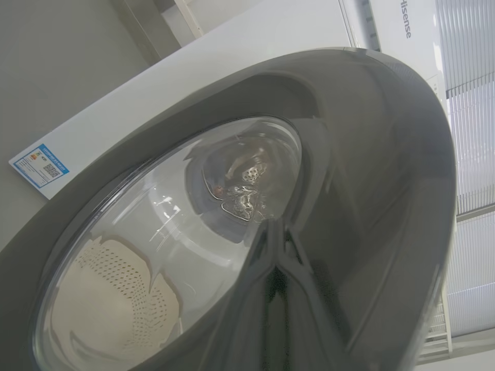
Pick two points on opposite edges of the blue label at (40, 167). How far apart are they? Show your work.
Actual size: about 6.6 cm
Opposite edges: (26, 153), (53, 181)
Apparent size = sqrt((53 - 26)^2 + (181 - 153)^2) = 39 px
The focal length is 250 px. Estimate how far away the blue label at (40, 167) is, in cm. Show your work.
Distance = focal length * actual size / apparent size = 250 * 6.6 / 39 = 42.3 cm
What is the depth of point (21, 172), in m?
0.46
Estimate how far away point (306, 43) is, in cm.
33.8
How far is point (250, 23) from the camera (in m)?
0.32
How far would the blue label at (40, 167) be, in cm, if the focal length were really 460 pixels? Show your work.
Distance = focal length * actual size / apparent size = 460 * 6.6 / 39 = 77.8 cm
